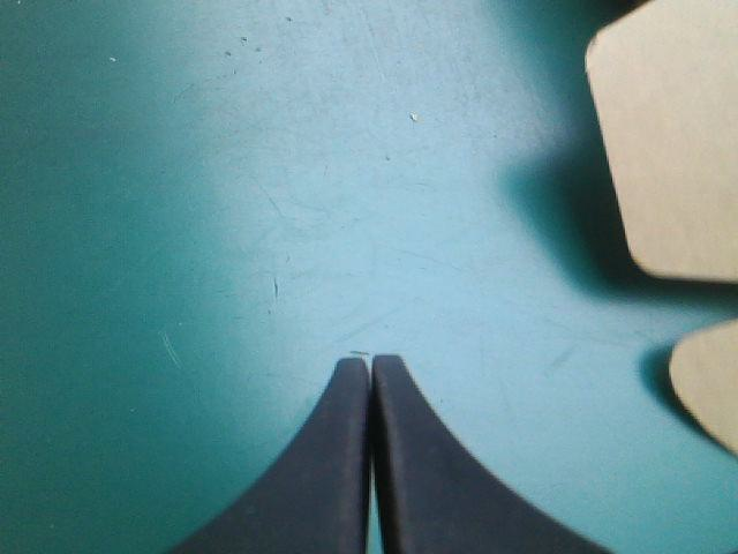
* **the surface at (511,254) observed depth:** 27.7 cm
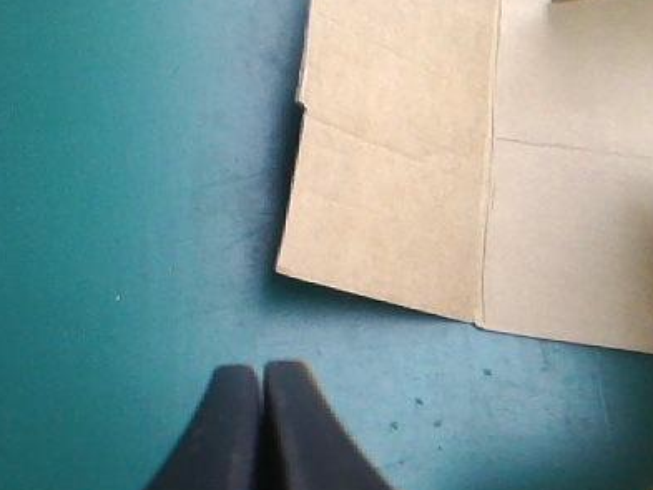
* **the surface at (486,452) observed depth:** 31.9 cm
